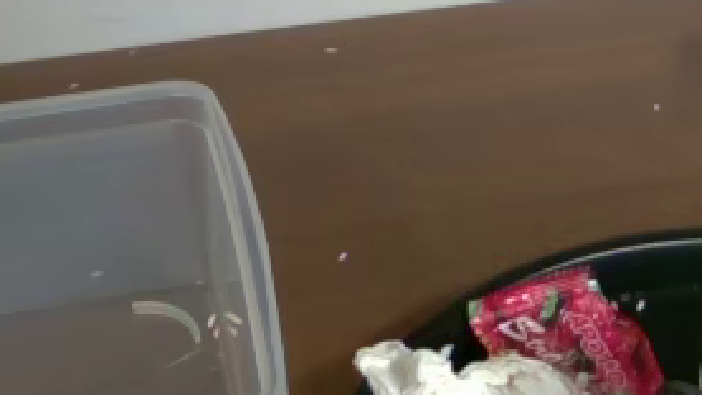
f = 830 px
How much distance separates the camera from the surface at column 165, row 282? Approx. 36.9 cm
Range to the surface at column 67, row 163? Approx. 32.5 cm
What's the depth to the surface at column 204, row 327? Approx. 35.3 cm
dist the surface at column 165, row 282 to the surface at column 505, row 51? Approx. 30.9 cm
How much depth separates the surface at column 264, row 335 from the surface at column 505, row 51? Approx. 35.9 cm
In this picture, how far from the camera is the surface at column 82, row 297? Approx. 36.5 cm
